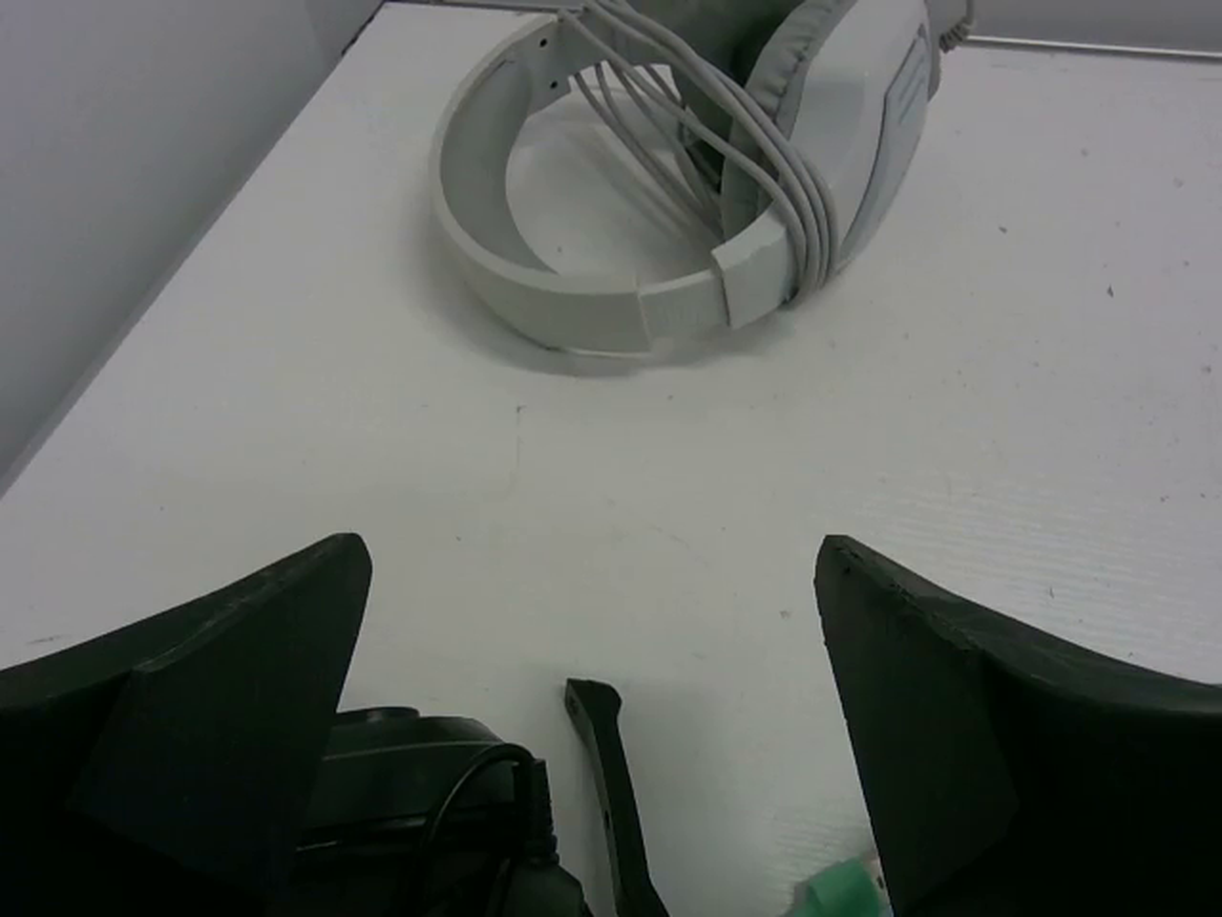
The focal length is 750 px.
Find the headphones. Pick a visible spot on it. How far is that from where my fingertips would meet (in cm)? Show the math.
Where the fingertips would meet: at (586, 550), depth ≈ 14.9 cm
Headphones: at (787, 115), depth ≈ 25.2 cm
Forward = object depth - fingertip depth = 25.2 - 14.9 = 10.3 cm
Right of the fingertips ≈ 6.4 cm
Down from the fingertips ≈ -13.6 cm
Straight-line distance = sqrt(forward^2 + right^2 + down^2) = sqrt(10.3^2 + 6.4^2 + (-13.6)^2) = 18.2 cm
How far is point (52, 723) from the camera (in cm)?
7.0
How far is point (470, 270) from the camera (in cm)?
27.8
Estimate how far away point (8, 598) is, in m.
0.25
